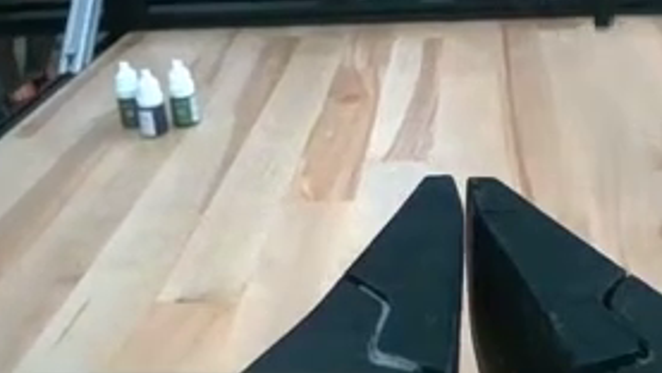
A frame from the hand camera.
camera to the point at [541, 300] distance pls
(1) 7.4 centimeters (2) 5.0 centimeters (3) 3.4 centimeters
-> 1
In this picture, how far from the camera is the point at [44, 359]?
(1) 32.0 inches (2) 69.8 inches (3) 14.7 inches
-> 3
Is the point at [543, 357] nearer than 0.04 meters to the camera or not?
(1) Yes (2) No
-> 2
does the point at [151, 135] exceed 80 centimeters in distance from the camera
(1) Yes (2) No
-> 2
